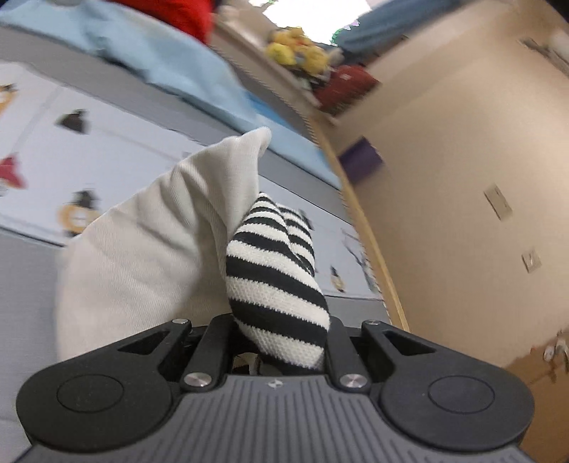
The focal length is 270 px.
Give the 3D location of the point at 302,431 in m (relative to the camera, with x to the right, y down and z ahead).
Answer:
(0.005, 0.039, 0.043)

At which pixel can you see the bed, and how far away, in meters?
[149, 150], 0.416 meters

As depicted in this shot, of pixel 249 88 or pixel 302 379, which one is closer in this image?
pixel 302 379

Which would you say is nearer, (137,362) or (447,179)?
(137,362)

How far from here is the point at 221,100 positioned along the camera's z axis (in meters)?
0.629

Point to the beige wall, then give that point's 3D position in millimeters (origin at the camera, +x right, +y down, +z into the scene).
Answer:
(462, 178), at (929, -305, 1056)

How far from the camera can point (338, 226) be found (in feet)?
2.973

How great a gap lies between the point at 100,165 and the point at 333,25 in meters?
1.961

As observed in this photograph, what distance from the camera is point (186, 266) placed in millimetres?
137

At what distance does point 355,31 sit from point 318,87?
641 millimetres

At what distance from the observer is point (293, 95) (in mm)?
1258

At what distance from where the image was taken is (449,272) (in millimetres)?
1039

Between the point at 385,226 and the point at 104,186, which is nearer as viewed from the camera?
the point at 104,186

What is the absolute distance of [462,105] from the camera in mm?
1069

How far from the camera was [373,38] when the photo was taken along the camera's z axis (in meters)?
1.372

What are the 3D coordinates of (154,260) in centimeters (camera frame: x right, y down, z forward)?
(-6.8, 1.2, 13.5)

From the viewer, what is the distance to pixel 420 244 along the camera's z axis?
1.165m

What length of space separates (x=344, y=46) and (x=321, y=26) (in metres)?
0.380

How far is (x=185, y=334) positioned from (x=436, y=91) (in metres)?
1.717
